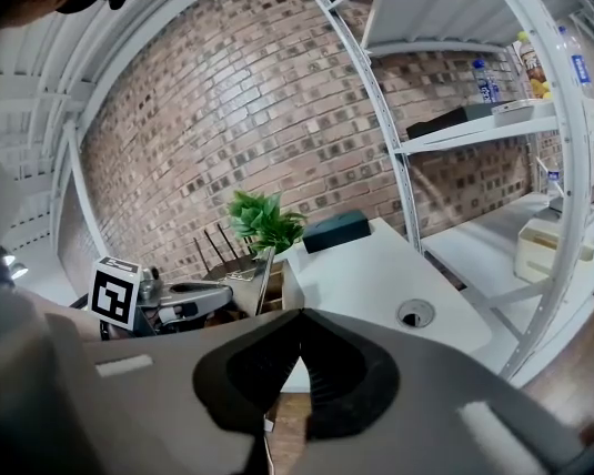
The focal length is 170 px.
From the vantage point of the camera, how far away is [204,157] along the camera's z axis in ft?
2.27

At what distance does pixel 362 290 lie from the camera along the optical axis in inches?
13.29

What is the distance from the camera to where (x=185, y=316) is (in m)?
0.19

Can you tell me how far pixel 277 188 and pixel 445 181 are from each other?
72.9cm

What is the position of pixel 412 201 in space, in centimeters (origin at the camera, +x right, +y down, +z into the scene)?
(43.9, -13.5, 55.0)

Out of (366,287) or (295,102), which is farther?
(295,102)

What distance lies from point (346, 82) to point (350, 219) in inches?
21.24

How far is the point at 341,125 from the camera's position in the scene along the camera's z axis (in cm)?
55.7

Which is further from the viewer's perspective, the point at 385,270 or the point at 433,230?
the point at 433,230

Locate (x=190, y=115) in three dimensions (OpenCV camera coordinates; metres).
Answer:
(-0.521, -0.575, 0.623)

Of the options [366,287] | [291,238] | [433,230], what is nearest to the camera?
[366,287]

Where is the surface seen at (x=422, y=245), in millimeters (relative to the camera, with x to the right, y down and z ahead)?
(527, 40, 605)

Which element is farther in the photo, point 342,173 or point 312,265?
point 342,173

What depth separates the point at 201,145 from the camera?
674 mm

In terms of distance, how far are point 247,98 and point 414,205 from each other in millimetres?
815

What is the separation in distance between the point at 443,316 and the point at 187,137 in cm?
108.5

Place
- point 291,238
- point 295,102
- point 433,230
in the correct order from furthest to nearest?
1. point 433,230
2. point 295,102
3. point 291,238

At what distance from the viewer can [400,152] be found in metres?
0.47

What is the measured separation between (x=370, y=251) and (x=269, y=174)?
501 millimetres

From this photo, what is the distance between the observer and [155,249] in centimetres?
96.6

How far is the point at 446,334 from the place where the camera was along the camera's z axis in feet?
0.55

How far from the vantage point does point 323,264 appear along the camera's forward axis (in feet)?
1.65

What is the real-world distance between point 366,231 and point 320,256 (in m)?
0.18
